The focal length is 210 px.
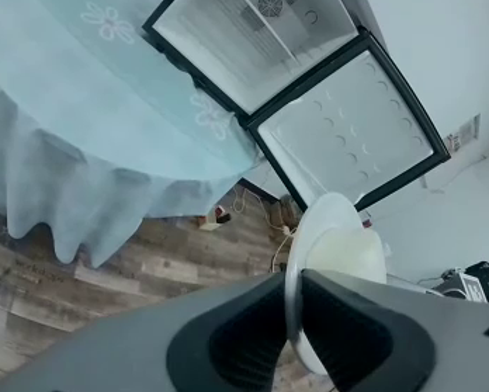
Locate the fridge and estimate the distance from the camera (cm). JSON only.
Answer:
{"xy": [297, 68], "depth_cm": 52.9}

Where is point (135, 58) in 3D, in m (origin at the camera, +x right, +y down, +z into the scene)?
(-0.257, -0.288, 0.405)

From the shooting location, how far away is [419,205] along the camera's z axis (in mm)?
1900

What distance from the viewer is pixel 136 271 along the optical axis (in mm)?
906

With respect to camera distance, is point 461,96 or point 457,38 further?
point 461,96

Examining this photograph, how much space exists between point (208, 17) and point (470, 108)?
1959 mm

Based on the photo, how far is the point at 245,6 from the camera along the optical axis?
511mm

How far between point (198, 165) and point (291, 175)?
256 millimetres

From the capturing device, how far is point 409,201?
6.455 ft

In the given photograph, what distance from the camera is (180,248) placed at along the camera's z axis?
1134 millimetres

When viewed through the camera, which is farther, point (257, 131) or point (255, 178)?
point (255, 178)

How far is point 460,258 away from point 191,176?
246.7 centimetres

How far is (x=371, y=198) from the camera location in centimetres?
50.2

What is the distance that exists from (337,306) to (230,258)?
134.0cm

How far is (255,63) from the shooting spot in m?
0.66

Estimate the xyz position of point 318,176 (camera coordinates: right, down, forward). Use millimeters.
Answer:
(202, -52, 559)

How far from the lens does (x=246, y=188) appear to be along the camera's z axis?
1808 mm
